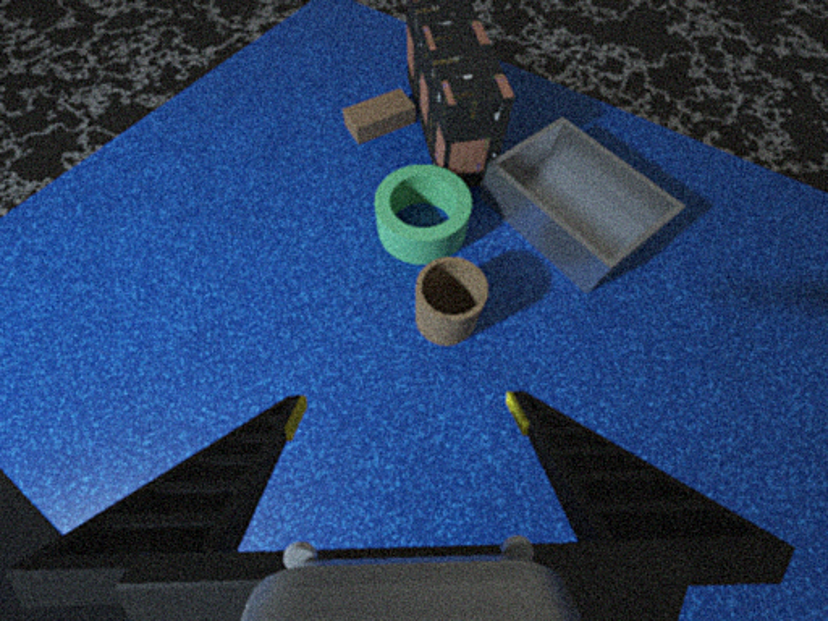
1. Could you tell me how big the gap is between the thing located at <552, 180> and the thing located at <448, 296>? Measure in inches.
4.4 inches
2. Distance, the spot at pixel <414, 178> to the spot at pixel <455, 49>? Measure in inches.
5.6 inches
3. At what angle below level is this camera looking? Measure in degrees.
66 deg
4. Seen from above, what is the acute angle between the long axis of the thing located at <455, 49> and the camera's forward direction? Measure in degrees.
11 deg
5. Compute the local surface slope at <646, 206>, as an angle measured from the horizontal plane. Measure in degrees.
90 deg
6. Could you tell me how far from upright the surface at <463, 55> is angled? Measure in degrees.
90 deg
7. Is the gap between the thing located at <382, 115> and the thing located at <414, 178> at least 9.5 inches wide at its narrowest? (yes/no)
No
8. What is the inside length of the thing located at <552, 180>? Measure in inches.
6.5 inches
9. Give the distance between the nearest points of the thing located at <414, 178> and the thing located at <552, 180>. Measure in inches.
1.4 inches
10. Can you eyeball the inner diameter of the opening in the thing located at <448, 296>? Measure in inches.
2.2 inches
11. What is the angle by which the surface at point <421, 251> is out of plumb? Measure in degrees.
0 deg
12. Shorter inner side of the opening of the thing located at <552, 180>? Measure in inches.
4.4 inches
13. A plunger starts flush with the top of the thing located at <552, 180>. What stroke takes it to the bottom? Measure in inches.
1.9 inches
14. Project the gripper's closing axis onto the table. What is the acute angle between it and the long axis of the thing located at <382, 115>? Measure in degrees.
28 deg
